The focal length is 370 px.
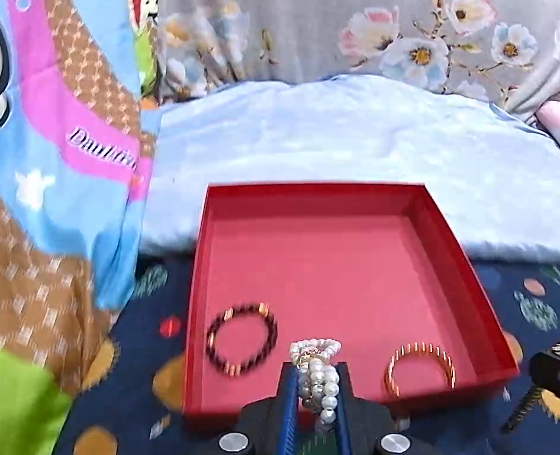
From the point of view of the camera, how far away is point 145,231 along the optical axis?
397 mm

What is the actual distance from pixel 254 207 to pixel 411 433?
27.4cm

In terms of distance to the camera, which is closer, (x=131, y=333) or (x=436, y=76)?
(x=131, y=333)

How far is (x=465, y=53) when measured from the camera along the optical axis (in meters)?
0.952

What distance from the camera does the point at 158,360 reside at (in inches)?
11.16

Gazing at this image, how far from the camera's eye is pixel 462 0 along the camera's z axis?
0.838 metres

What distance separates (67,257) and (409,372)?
1.128 feet

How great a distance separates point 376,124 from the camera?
81.7 centimetres

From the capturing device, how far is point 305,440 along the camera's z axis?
221 mm

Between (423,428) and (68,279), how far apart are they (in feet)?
1.128

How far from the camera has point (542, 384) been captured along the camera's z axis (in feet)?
0.440

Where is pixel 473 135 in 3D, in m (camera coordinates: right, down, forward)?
(0.502, -0.262, 0.851)

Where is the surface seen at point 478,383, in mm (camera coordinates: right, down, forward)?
(137, 105, 207)

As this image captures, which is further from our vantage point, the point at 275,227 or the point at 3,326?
the point at 275,227

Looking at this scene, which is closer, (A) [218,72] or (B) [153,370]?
(B) [153,370]

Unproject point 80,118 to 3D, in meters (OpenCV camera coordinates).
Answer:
(-0.299, -0.171, 0.473)

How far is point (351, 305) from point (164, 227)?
0.738ft

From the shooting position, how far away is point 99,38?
544 millimetres

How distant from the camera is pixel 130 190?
0.443 m

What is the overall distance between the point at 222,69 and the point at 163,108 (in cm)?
30.4

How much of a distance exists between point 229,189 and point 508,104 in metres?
1.105

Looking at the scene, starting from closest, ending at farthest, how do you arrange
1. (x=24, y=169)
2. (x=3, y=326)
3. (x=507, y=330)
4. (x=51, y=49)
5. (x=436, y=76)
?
(x=3, y=326) → (x=507, y=330) → (x=24, y=169) → (x=51, y=49) → (x=436, y=76)

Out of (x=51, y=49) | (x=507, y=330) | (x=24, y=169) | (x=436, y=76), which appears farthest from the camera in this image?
(x=436, y=76)
